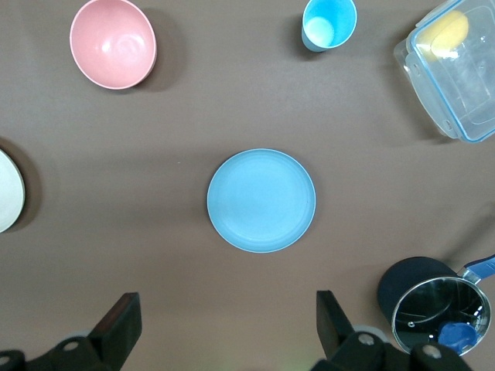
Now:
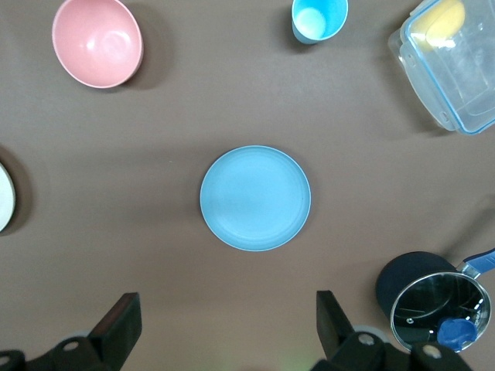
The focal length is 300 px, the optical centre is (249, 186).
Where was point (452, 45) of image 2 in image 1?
[456, 56]
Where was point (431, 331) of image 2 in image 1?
[431, 336]
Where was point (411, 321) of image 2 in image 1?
[413, 324]
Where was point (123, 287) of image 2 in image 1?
[126, 287]
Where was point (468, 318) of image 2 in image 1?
[468, 323]
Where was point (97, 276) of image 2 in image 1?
[102, 274]
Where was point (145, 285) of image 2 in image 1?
[150, 285]
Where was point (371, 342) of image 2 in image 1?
on the gripper
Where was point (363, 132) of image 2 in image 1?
[368, 138]
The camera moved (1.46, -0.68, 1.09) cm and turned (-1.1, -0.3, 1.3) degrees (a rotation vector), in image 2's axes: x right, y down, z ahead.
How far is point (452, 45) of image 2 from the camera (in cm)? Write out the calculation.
Same point in image 1: (456, 56)
Lens distortion: small
Corrected for the turn = (456, 56) rotated by (1.1, 0.3, -1.3) degrees = (457, 44)
Parallax in x = 457 - 452 = 5 px, too small to triangulate
Depth ~ 45.0 cm
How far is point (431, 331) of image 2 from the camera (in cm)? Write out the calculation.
Same point in image 1: (431, 336)
Lens distortion: small
Corrected for the turn = (431, 336) rotated by (1.1, 0.3, -1.3) degrees = (435, 325)
Parallax in y = 325 - 331 = -6 px, too small to triangulate
Depth ~ 54.8 cm
